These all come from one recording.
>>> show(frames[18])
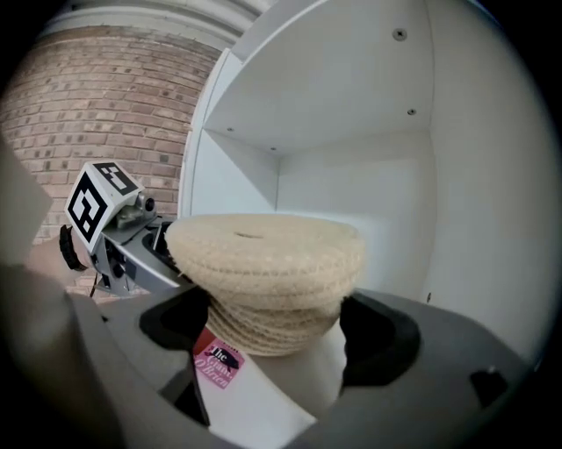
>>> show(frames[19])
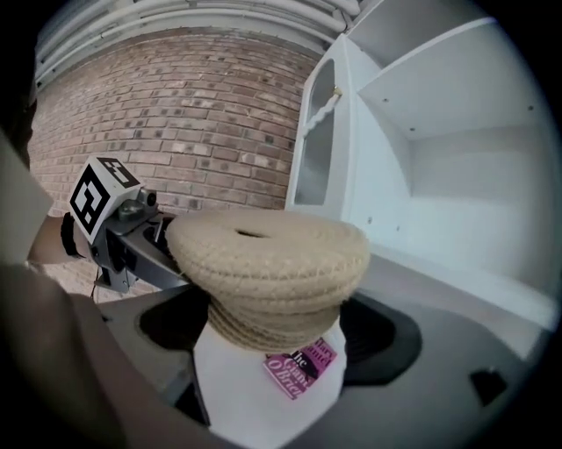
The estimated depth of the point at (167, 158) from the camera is 440 mm.
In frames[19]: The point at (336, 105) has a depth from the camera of 227 mm.
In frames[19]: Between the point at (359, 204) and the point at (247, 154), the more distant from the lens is the point at (247, 154).
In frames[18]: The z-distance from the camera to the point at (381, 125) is 172 mm.
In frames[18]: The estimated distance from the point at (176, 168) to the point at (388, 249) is 815 mm.
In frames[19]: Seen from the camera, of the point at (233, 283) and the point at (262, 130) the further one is the point at (262, 130).
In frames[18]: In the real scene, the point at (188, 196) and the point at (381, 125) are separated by 402 mm, point to point.
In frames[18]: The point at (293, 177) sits 365 mm from the camera.
